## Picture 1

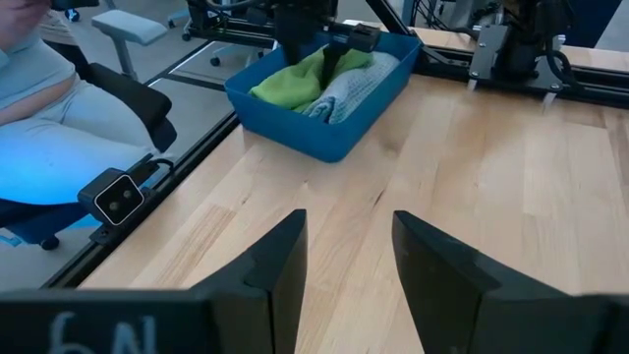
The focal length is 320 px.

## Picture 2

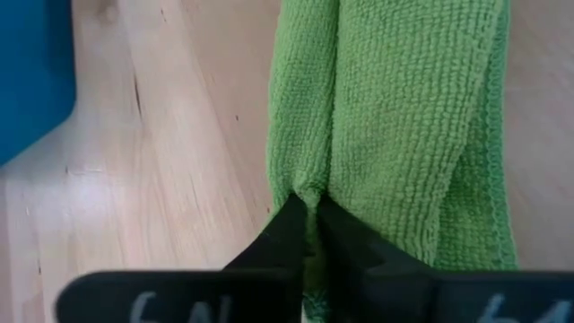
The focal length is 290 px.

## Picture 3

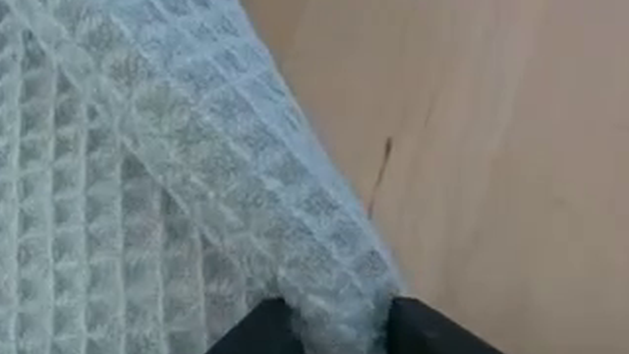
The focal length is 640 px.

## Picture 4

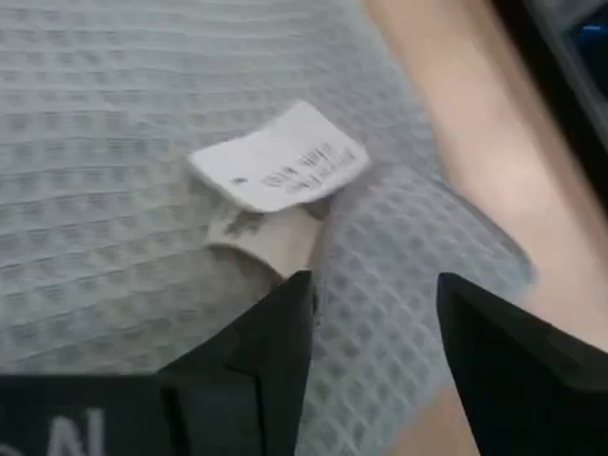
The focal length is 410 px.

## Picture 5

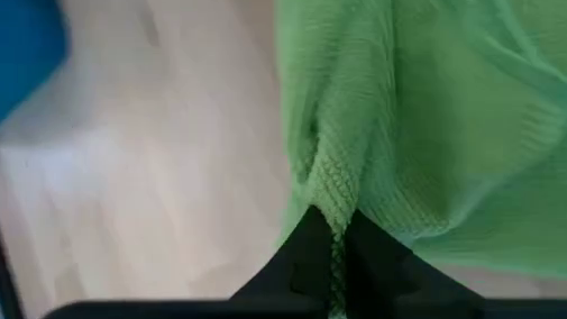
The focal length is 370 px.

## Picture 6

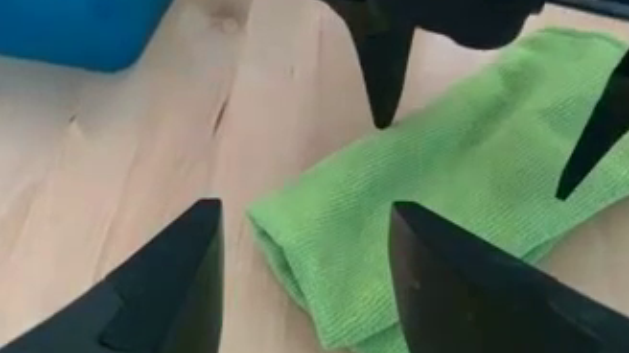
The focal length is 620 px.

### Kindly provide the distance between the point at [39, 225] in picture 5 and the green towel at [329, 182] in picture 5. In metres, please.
0.249

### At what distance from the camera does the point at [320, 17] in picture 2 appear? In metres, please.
0.100

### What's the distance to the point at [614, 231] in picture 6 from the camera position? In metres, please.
0.310

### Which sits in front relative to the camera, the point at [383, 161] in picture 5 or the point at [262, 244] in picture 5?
point at [383, 161] in picture 5

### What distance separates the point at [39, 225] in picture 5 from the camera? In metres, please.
0.263

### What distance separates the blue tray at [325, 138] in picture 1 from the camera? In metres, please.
0.372

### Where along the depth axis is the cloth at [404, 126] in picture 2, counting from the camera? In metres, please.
0.083

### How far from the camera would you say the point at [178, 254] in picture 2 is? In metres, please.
0.139

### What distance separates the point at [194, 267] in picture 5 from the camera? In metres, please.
0.177

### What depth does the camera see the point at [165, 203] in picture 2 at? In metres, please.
0.145

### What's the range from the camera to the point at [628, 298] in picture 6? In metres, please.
0.290

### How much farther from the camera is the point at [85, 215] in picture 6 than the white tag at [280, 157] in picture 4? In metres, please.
0.171

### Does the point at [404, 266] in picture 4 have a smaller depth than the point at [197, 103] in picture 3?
no

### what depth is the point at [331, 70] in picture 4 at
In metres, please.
0.168

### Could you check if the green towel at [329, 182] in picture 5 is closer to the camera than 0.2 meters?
yes

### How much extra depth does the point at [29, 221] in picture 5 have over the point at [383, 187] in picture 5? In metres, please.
0.168

